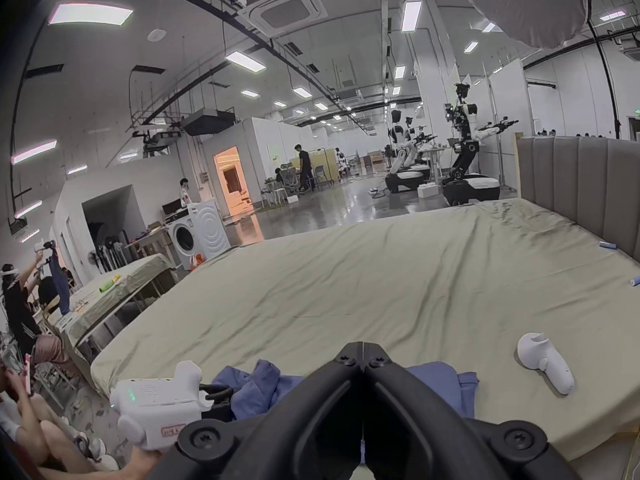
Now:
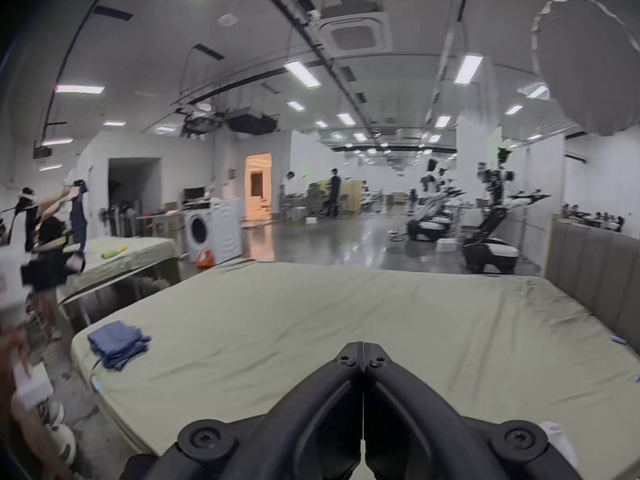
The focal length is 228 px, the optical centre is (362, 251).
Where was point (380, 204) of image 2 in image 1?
[358, 167]
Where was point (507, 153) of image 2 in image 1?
[466, 87]
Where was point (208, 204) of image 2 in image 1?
[186, 211]
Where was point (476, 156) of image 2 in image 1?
[441, 99]
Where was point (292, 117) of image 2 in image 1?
[248, 105]
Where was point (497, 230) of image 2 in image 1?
[473, 164]
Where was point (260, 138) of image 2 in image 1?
[222, 135]
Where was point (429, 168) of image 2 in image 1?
[394, 120]
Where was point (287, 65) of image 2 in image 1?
[229, 57]
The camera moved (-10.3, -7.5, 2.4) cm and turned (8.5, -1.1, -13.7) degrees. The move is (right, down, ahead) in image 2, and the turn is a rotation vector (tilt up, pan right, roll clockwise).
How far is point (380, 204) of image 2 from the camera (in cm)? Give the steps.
In image 1: (358, 167)
Lens distortion: small
With the camera's turn undone = (358, 167) rotated by (-8.5, 1.1, 13.7) degrees = (378, 205)
Disparity in x = 378 - 380 = -2 px, too small to triangulate
Estimated depth ≈ 775.3 cm
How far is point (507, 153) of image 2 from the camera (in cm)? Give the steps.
In image 1: (466, 87)
Lens distortion: too large to triangulate
Estimated depth ≈ 224.1 cm
